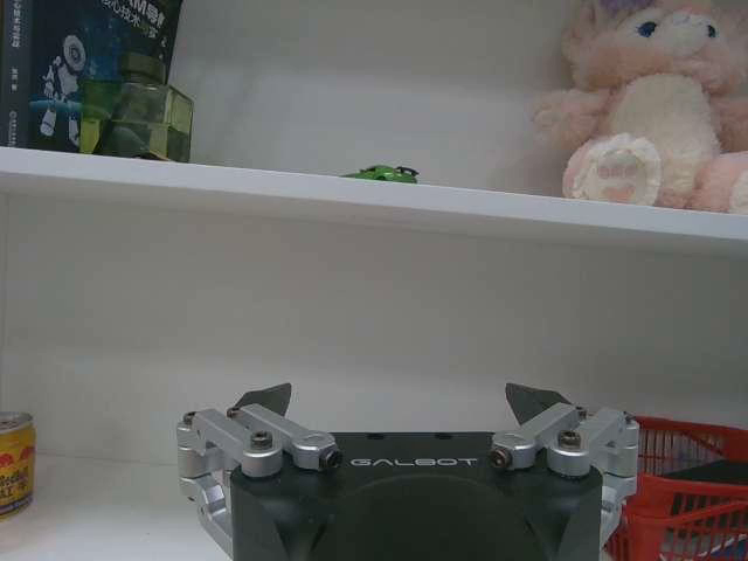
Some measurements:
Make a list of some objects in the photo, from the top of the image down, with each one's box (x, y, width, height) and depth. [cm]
pink plush toy: [534, 0, 214, 215]; 44.0 cm
dark blue book: [0, 0, 182, 152]; 39.6 cm
green glass bottle: [81, 53, 112, 109]; 44.2 cm
green toy car: [345, 165, 75, 18]; 39.5 cm
red plastic basket: [607, 417, 141, 144]; 41.4 cm

